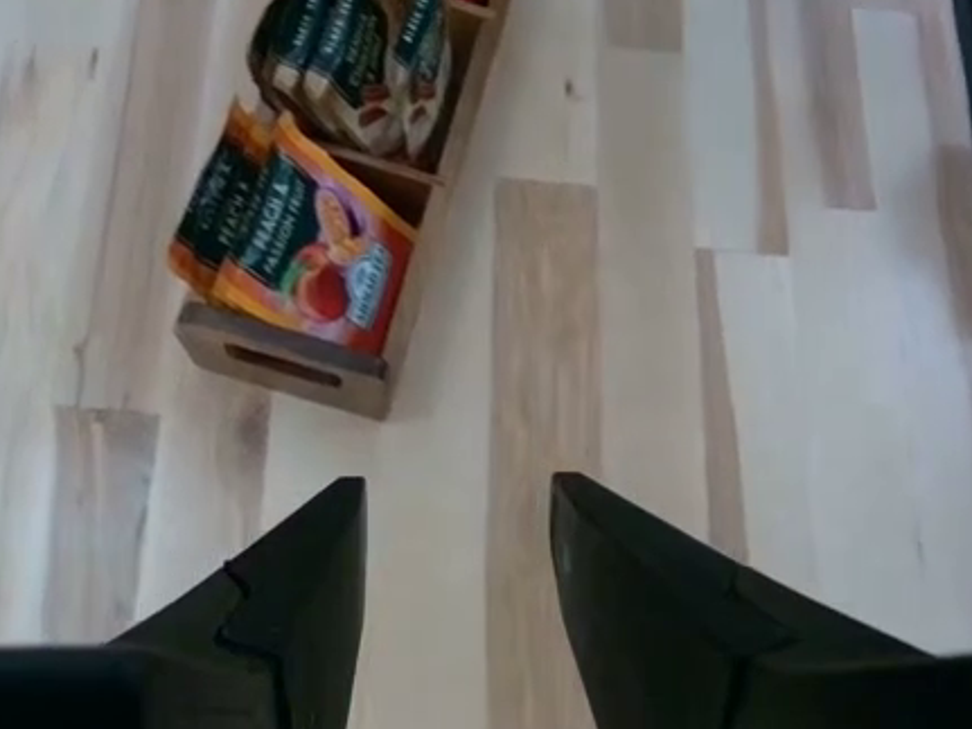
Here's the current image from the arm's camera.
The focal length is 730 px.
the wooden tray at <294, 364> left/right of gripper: left
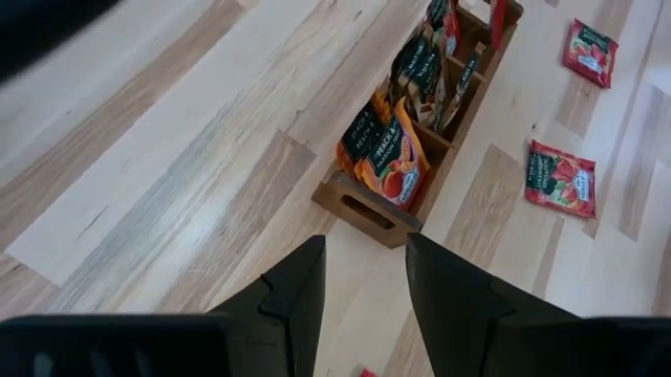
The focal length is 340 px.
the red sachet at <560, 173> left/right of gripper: right
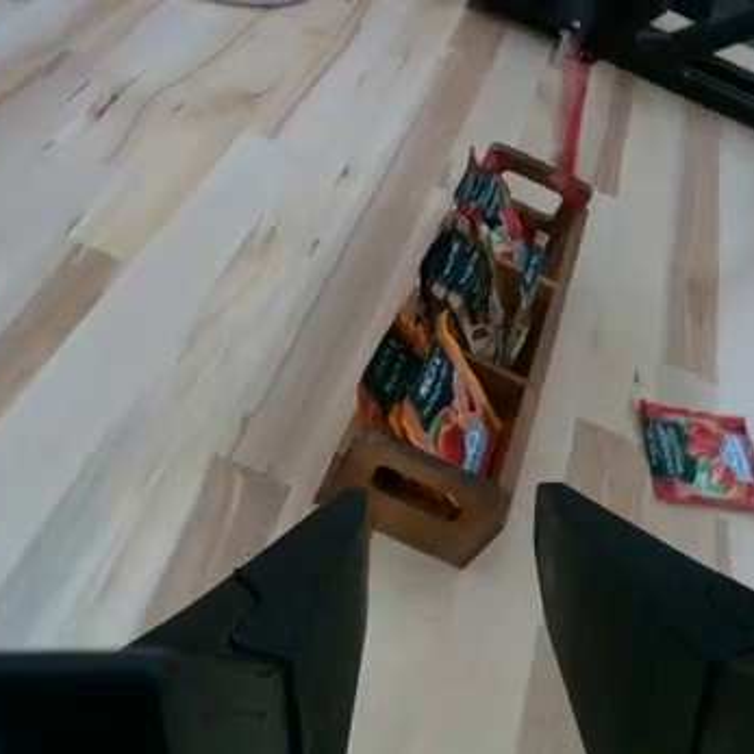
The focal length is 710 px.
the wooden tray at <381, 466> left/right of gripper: left
